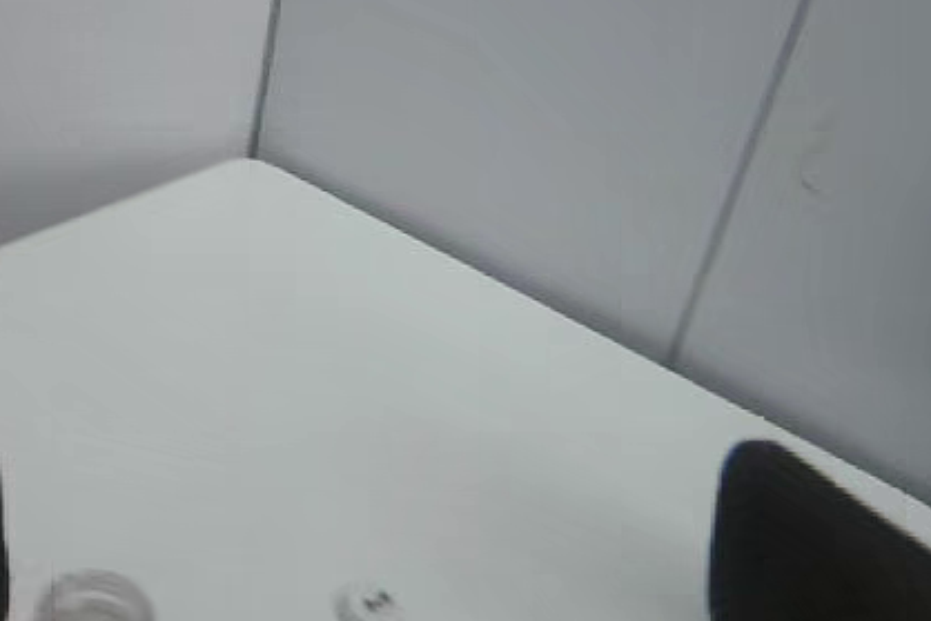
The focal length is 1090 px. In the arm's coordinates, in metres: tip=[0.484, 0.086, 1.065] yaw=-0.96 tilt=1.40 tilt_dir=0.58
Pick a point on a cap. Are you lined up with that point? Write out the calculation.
Cap: pixel (375, 608)
Spot straight below the gripper: below the image
Gap right in the image ≈ 0.068 m
Gap up in the image ≈ 0.263 m
Image right, in the arm's axes = (cos(yaw), sin(yaw)) = (cos(-0.96), sin(-0.96)) = (0.574, -0.819)
Image up, in the arm's axes = (-sin(yaw), cos(yaw)) = (0.819, 0.574)
Move = gap right × image right + gap up × image up = 0.068 × (0.574, -0.819) + 0.263 × (0.819, 0.574) = (0.254, 0.095) m
New position = tip + move = (0.484, 0.086) + (0.254, 0.095) = (0.738, 0.181) m
Distance to move = √(0.254² + 0.095²) = 0.271 m
Lined up (within 0.02 m)? 0.271 ≥ 0.02, so no
